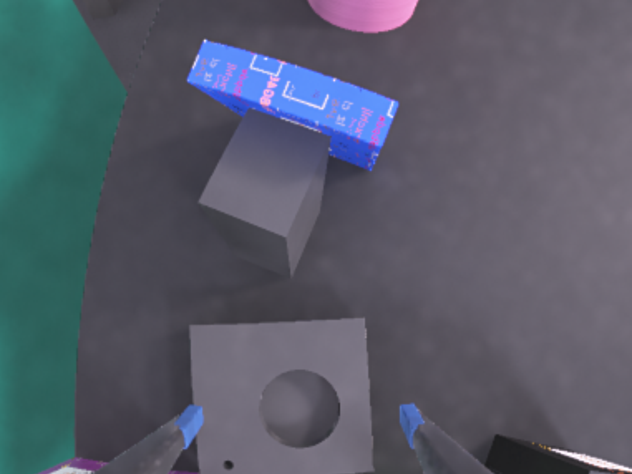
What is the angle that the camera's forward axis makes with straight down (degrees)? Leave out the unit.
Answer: 15
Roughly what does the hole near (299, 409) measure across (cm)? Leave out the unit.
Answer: 4.8
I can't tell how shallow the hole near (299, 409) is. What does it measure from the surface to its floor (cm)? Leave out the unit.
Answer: 1.3
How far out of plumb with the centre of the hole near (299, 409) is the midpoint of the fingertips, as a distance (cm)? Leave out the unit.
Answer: 1.0
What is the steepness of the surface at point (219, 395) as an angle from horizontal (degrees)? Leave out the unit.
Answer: 0
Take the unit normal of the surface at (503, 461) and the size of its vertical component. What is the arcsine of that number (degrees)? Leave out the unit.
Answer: 0
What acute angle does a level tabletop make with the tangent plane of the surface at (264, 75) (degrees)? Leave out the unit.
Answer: 22
